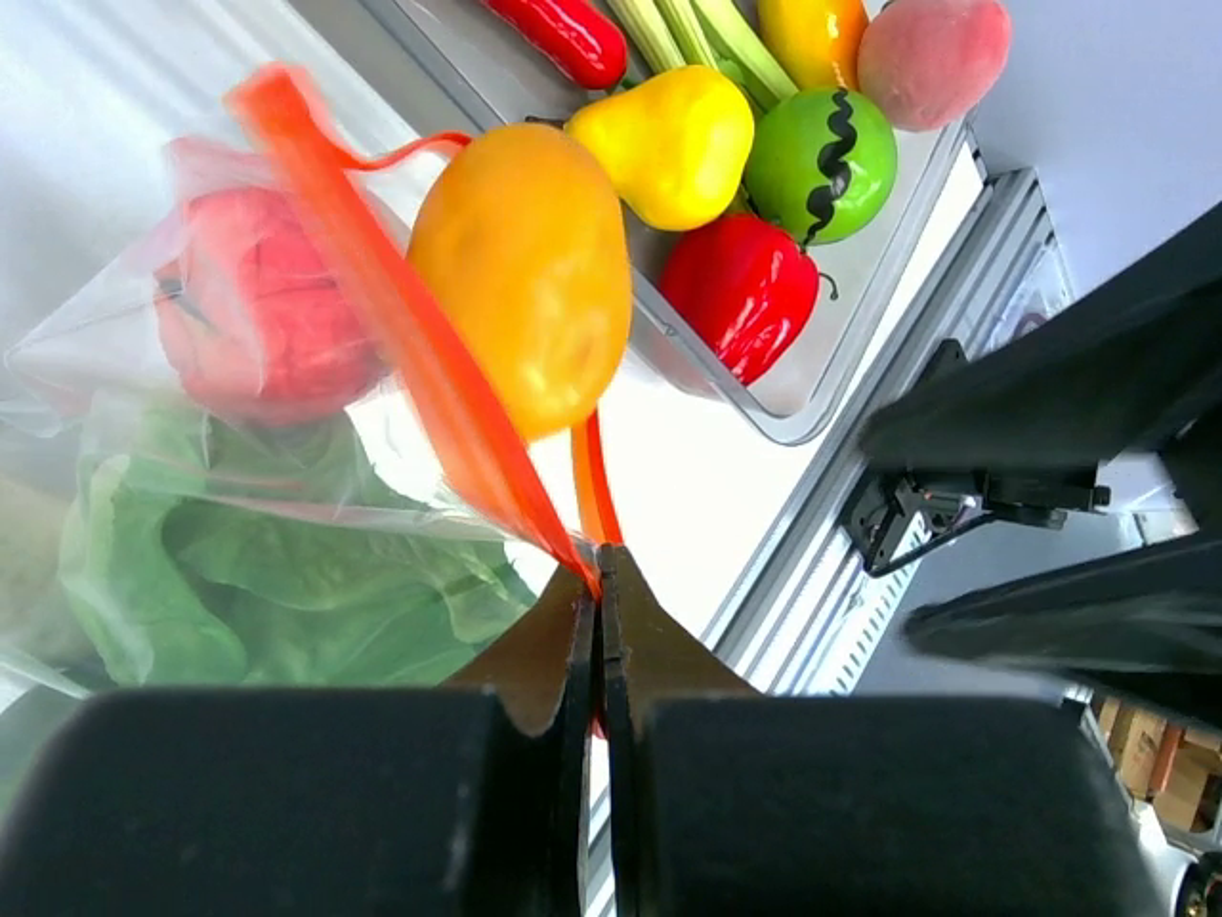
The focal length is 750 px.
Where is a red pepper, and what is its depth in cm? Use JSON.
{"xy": [743, 287], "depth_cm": 37.8}
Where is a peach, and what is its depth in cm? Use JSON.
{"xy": [936, 54], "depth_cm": 39.1}
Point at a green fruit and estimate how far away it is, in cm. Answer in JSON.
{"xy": [821, 161], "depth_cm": 38.4}
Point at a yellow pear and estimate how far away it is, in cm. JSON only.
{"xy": [669, 140], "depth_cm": 35.0}
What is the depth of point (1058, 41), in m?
0.594
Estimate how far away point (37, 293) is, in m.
0.259
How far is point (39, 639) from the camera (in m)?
0.267
